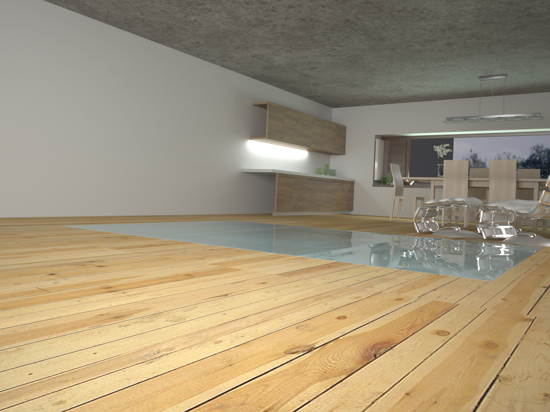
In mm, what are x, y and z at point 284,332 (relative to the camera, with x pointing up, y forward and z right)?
(-382, 1291, 25)

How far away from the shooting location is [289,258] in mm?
2809

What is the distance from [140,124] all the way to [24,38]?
178 centimetres

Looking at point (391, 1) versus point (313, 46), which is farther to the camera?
point (313, 46)

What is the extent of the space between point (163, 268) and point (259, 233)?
7.51 feet

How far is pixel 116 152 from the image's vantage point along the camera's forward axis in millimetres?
6246

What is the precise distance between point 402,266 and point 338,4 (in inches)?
136

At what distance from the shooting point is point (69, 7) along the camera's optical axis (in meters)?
5.54

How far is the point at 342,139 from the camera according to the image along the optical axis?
1079 cm

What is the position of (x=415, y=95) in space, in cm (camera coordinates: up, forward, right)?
(190, 938, 278)

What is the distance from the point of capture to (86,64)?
583 cm

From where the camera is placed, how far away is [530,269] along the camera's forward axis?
280 centimetres

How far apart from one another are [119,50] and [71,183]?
6.13ft

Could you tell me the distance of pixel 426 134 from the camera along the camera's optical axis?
33.3ft

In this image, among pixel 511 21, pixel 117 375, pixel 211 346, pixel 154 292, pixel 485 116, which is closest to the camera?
pixel 117 375

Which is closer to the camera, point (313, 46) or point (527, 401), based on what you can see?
point (527, 401)

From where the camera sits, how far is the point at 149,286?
5.96 feet

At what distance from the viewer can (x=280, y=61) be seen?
7.41 m

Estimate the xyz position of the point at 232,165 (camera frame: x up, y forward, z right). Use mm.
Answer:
(453, 8205, -727)

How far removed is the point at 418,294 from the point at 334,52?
5502 mm

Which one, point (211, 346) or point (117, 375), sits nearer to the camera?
point (117, 375)

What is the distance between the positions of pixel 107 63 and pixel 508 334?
5.86 meters

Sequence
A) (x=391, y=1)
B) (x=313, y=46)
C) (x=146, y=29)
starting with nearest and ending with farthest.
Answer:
(x=391, y=1) < (x=146, y=29) < (x=313, y=46)
